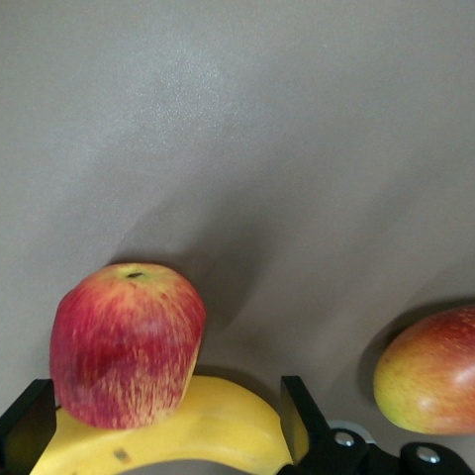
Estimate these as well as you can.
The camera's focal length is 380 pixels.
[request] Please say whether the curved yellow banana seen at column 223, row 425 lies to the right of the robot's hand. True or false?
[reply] True
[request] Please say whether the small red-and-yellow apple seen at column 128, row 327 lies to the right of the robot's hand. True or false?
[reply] False
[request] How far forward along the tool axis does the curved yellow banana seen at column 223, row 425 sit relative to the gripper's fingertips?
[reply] 1.0 in
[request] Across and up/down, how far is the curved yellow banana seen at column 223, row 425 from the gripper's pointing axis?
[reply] 1.0 in to the right, 1.3 in down
